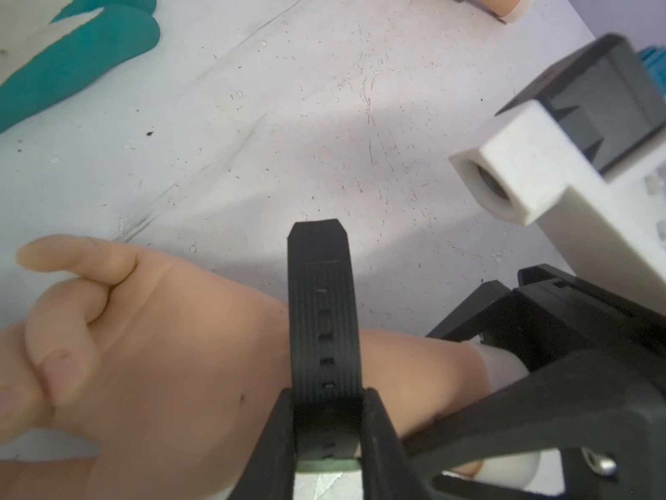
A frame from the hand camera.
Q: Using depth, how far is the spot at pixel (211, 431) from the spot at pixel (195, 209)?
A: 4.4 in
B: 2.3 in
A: A
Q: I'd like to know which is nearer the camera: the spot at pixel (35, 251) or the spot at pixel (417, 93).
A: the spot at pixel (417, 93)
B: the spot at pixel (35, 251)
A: B
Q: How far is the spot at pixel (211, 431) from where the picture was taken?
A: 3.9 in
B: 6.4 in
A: A
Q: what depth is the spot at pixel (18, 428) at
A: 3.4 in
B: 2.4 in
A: A
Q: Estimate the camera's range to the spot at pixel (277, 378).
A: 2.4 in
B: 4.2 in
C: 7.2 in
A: B
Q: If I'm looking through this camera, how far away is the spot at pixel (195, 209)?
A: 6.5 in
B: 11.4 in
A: A
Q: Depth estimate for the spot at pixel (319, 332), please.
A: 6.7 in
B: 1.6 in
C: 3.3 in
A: C
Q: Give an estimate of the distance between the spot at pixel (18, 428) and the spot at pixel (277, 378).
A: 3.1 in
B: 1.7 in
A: A
